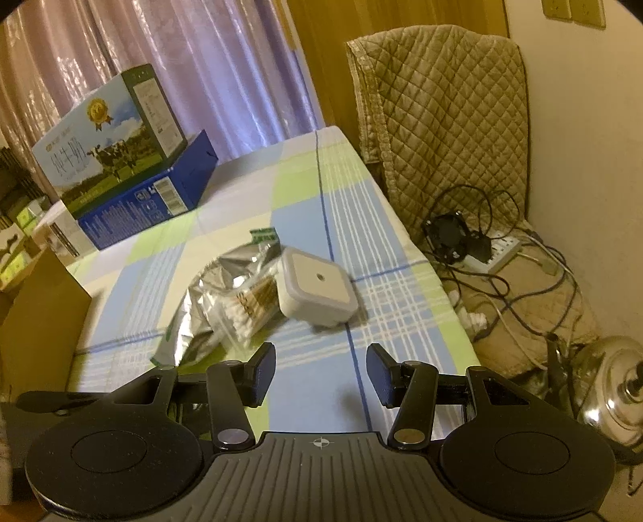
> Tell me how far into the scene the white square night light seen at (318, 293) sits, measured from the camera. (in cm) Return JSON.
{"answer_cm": 23.5}
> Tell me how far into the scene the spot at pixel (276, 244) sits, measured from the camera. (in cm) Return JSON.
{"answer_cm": 30.5}
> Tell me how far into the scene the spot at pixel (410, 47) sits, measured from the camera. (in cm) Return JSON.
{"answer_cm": 45.2}
